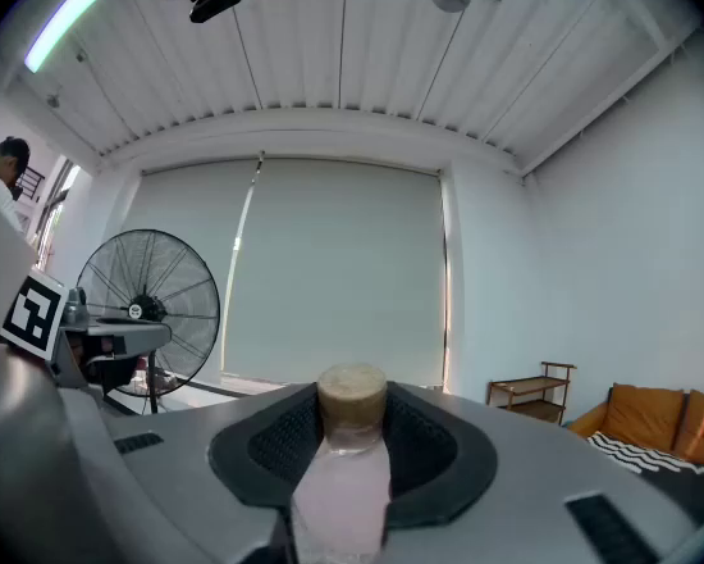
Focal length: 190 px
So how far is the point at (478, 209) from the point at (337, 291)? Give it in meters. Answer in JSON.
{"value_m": 1.42}
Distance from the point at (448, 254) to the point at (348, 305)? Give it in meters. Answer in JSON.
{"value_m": 0.98}
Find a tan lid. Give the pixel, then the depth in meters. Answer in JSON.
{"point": [350, 403], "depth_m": 0.09}
